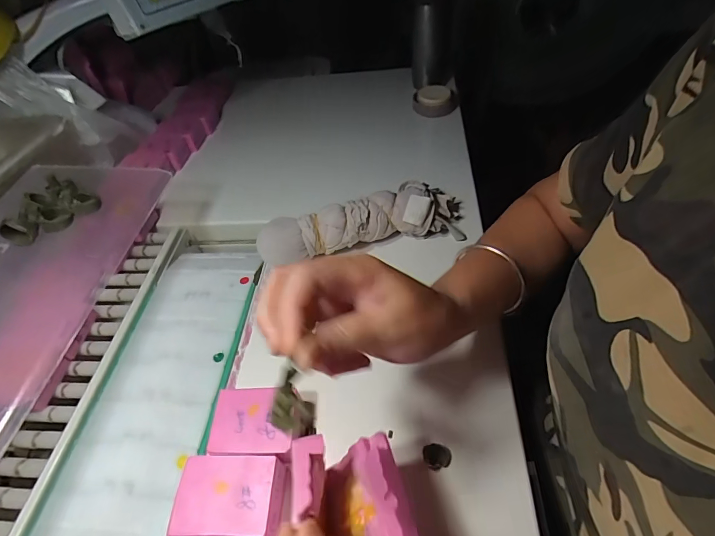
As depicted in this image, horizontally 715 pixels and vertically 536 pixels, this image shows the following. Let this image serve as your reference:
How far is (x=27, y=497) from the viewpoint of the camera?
12.93 inches

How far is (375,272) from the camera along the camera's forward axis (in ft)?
0.75

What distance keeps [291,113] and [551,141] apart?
0.71m

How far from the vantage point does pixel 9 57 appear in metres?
0.49

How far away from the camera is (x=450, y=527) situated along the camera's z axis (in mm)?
282

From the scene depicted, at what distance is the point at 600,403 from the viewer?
22.5 cm

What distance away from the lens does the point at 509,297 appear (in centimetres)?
31.3

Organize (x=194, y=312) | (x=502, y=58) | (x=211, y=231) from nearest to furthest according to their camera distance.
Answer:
1. (x=194, y=312)
2. (x=211, y=231)
3. (x=502, y=58)

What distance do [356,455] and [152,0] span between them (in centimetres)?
53.3

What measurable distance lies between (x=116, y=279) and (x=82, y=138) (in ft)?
0.70

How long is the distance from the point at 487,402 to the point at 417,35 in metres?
0.63

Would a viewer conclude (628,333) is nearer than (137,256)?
Yes

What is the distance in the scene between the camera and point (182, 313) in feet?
1.36

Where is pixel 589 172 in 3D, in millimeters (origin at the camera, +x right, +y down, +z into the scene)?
(173, -72, 289)

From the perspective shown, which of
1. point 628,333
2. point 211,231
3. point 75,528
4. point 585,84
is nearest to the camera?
point 628,333

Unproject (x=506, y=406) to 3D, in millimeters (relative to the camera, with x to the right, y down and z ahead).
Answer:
(128, 119, 333)

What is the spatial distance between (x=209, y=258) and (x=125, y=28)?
28.6 centimetres

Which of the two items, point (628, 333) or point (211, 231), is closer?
point (628, 333)

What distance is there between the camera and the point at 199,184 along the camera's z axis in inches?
23.48

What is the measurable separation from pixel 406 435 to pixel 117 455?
245mm

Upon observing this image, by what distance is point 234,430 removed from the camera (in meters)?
0.31

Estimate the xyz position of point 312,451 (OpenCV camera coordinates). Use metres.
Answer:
(-0.029, 0.116, 0.245)
